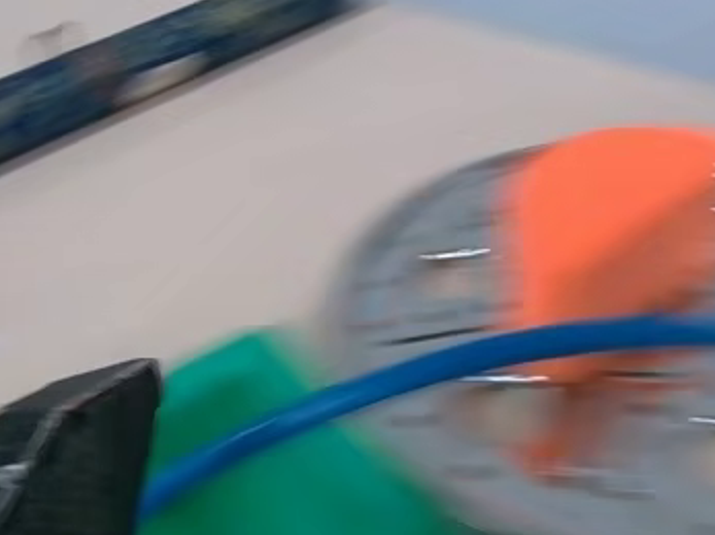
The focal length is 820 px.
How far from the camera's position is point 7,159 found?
439 mm

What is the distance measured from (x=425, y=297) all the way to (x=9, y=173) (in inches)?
10.65

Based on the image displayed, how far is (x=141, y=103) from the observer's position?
0.48m

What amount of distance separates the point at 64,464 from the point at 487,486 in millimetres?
147

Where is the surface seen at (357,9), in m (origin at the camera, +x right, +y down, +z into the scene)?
(0.000, -0.177, 0.563)

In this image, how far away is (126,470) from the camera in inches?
3.50

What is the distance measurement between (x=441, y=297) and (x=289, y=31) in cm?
30.1

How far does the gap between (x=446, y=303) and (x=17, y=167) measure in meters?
0.28

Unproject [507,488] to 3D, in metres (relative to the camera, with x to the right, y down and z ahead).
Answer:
(0.038, 0.056, 0.202)

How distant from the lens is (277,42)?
52.5cm

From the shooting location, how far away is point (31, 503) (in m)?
0.07

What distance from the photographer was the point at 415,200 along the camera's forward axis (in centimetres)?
32.6

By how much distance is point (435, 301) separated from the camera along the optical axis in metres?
0.28

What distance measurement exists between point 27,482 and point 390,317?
0.21m

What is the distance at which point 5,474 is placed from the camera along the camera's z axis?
0.07m

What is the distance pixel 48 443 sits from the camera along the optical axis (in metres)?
0.07

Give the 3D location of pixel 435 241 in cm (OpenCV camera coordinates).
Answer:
(2.9, -0.9, 30.2)
